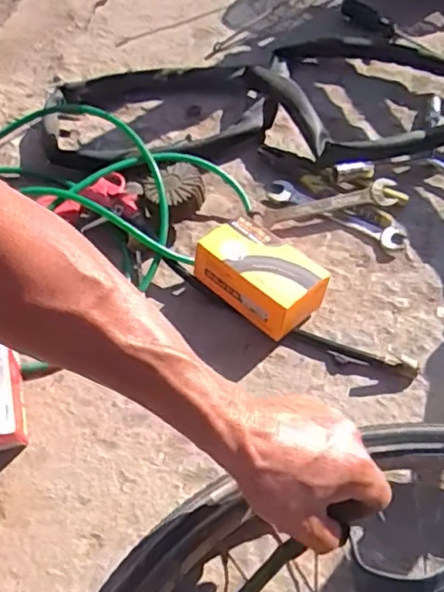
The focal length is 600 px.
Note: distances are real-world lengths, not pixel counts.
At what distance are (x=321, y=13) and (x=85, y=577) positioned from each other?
0.916 m

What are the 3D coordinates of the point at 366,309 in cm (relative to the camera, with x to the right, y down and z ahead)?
(15.6, 1.5, 65.3)

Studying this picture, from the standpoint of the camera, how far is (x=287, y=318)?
588mm

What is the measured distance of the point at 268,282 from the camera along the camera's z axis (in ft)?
1.939

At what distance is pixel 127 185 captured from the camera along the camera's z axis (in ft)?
2.377

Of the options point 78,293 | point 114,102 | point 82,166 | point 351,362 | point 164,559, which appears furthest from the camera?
point 114,102

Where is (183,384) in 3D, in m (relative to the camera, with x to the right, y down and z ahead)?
(-0.025, 0.056, 0.373)

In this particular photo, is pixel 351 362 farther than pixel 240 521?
Yes

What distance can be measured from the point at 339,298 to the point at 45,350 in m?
0.372

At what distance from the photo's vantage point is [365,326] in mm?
641

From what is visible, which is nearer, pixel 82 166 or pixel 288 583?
pixel 288 583

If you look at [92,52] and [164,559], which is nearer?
[164,559]

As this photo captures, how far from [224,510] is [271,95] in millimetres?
548

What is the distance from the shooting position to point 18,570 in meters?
0.498

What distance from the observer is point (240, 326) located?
62.7 cm

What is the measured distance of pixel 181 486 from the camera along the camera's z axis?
538 mm

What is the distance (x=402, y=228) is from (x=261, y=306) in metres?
0.229

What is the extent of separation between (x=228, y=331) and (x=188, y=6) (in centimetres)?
65.7

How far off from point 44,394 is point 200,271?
20.5cm

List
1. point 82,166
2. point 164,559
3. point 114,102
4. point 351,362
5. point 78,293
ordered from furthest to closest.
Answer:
1. point 114,102
2. point 82,166
3. point 351,362
4. point 164,559
5. point 78,293

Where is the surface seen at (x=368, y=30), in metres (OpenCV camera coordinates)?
(0.231, -0.420, 0.978)

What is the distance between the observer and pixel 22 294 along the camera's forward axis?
355mm

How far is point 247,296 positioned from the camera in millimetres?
602
